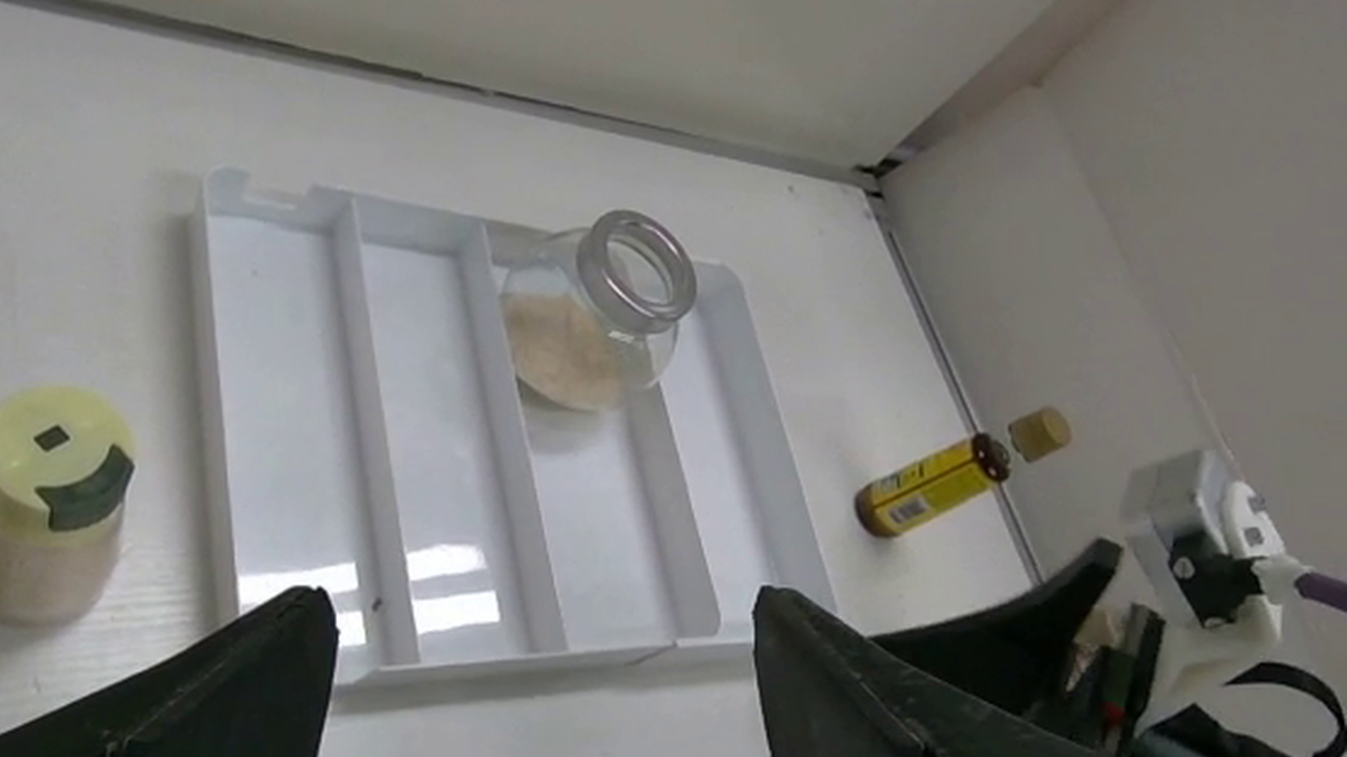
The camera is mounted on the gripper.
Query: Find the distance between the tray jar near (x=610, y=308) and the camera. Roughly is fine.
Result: 49 centimeters
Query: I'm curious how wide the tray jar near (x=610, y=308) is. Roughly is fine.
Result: 11 centimeters
